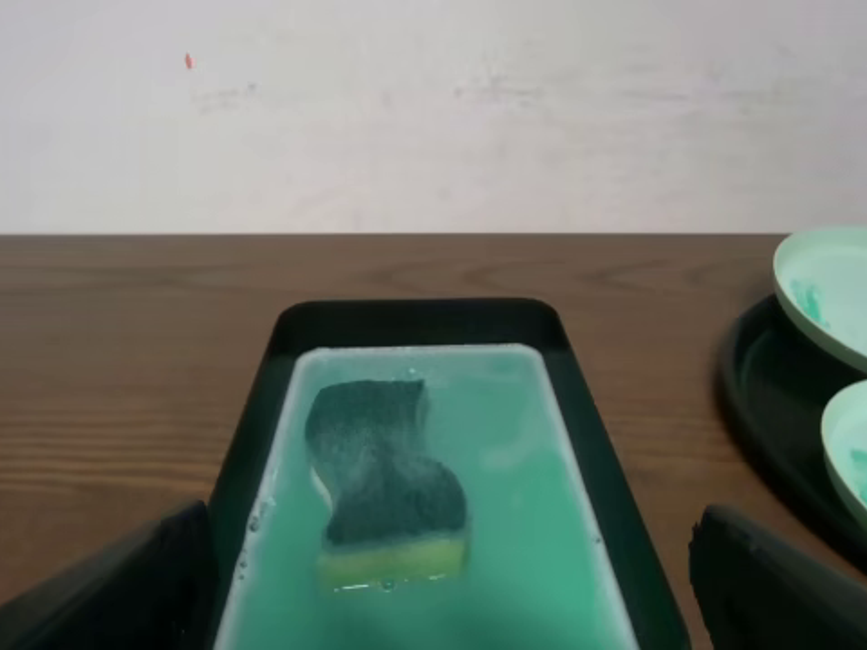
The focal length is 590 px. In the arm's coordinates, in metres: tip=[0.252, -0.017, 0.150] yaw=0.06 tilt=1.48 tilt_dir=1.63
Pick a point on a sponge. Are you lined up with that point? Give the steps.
Sponge: pixel (391, 490)
Where the gripper would land if it went straight down: below the picture
Error right in the picture ~ -0.029 m
Error up in the picture ~ 0.154 m
Picture right, in the arm's axes = (cos(yaw), sin(yaw)) = (cos(0.06), sin(0.06)) = (0.998, 0.060)
Picture up, in the arm's axes = (-sin(yaw), cos(yaw)) = (-0.060, 0.998)
Move = error right * picture right + error up * picture up = -0.029 * (0.998, 0.060) + 0.154 * (-0.060, 0.998) = (-0.038, 0.152) m
New position = tip + move = (0.252, -0.017) + (-0.038, 0.152) = (0.214, 0.135) m
Length of the move = sqrt((-0.038)**2 + 0.152**2) = 0.157 m
Lined up (within 0.02 m)? 0.157 >= 0.02, so no
